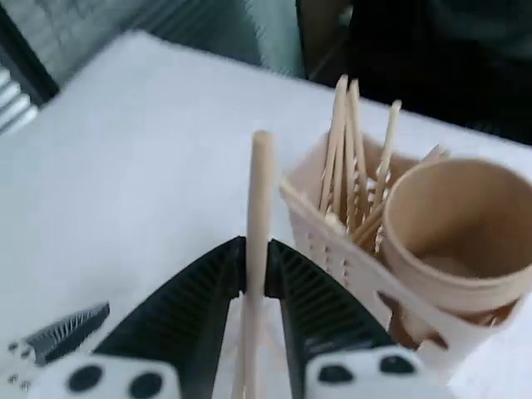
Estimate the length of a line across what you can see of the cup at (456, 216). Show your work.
Actual span ≈ 8.2 cm
Edge pixels: (456, 159), (456, 315)
Span in pixels = 315 - 159 = 156 px
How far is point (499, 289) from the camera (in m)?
0.171
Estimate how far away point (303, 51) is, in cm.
115.1
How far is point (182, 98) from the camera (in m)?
0.607
